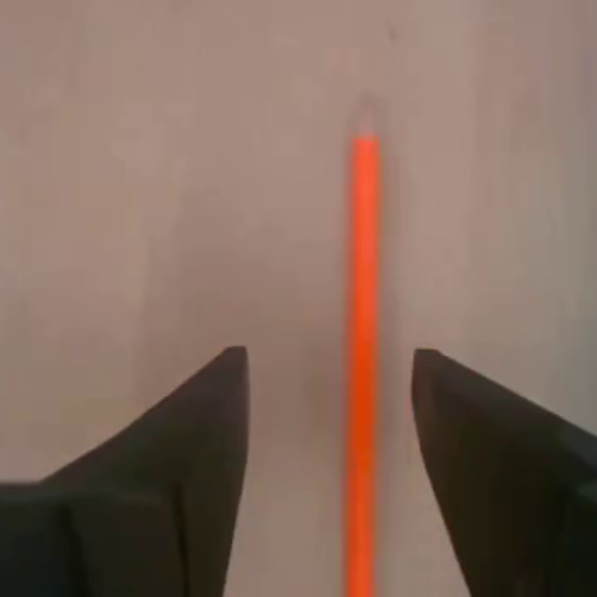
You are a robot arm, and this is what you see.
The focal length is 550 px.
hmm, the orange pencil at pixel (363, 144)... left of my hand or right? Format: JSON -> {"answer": "right"}
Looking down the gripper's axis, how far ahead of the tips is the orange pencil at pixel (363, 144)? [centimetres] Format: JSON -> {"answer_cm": 6.6}
